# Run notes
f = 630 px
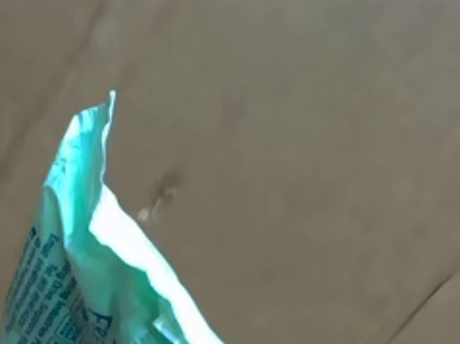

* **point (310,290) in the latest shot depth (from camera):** 8 in
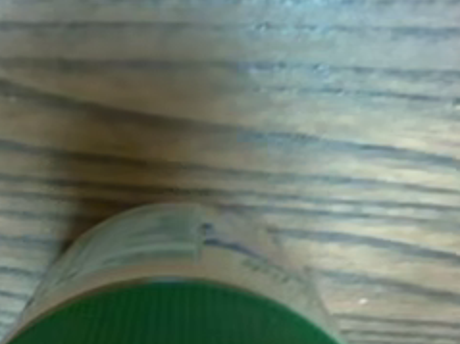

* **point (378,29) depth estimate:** 6 in
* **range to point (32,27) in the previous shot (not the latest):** 7 in
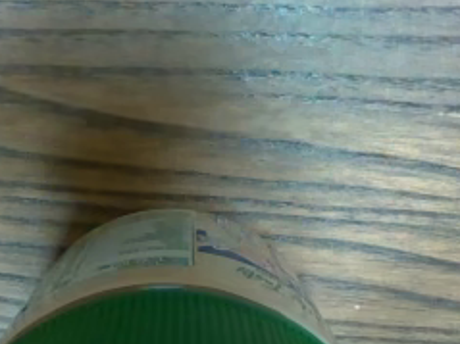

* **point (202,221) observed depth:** 5 in
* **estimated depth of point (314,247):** 6 in
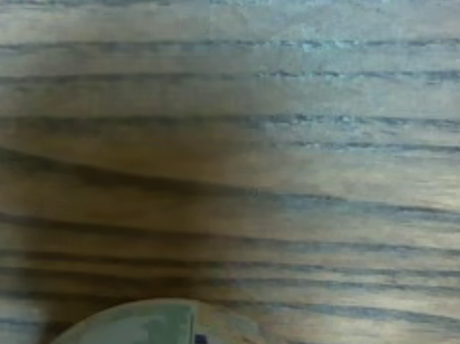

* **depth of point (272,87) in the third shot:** 6 in
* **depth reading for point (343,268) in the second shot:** 6 in
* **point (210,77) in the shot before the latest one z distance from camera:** 6 in
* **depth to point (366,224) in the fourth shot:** 5 in
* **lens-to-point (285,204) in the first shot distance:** 8 in
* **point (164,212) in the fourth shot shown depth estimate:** 5 in
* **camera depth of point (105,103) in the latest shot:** 5 in
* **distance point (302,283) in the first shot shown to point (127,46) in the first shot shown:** 4 in
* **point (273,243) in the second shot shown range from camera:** 6 in
